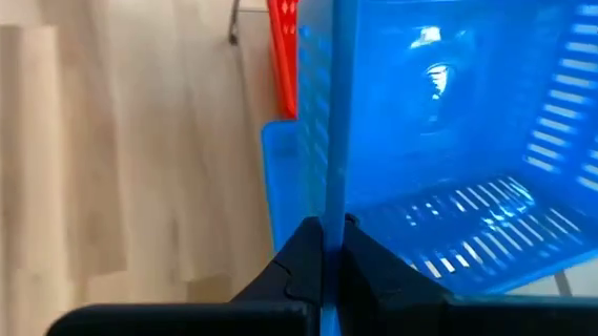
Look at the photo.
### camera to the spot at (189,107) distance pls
33.4 cm.

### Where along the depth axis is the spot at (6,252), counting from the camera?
25.7 cm.

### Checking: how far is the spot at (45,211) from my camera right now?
27.2 cm.

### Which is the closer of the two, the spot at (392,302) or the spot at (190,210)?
The spot at (392,302).

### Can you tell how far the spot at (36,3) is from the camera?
31.0 cm.

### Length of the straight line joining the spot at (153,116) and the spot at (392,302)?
31.2 cm.

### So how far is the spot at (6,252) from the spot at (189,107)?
19.0 cm.

